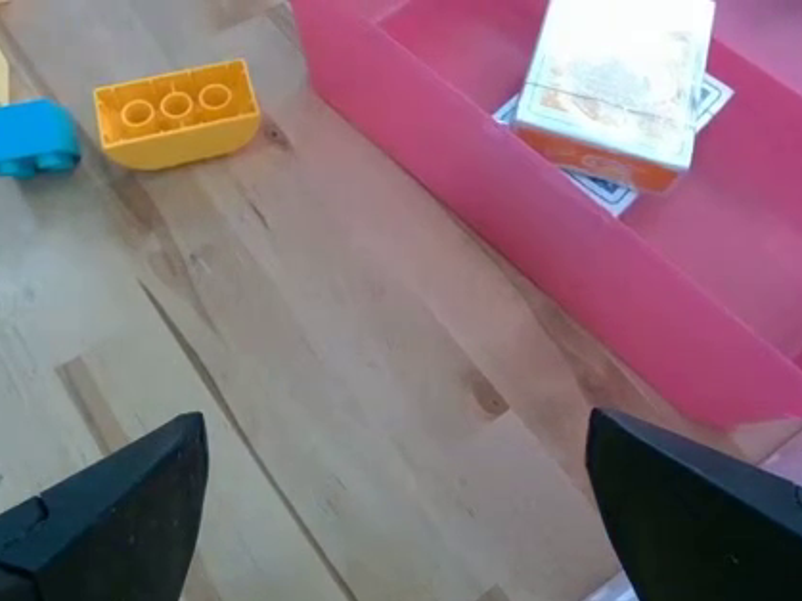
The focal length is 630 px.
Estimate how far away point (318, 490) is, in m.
0.22
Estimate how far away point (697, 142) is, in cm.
27.7
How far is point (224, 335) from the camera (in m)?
0.24
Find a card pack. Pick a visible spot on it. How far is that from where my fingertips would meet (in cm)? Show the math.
Where the fingertips would meet: pixel (413, 450), depth: about 10.9 cm
Card pack: pixel (613, 87), depth: about 23.6 cm
Forward = object depth - fingertip depth = 23.6 - 10.9 = 12.7 cm
Right of the fingertips: about 8.9 cm
Down from the fingertips: about -11.6 cm
Distance = sqrt(forward^2 + right^2 + down^2) = sqrt(12.7^2 + 8.9^2 + (-11.6)^2) = 19.4 cm
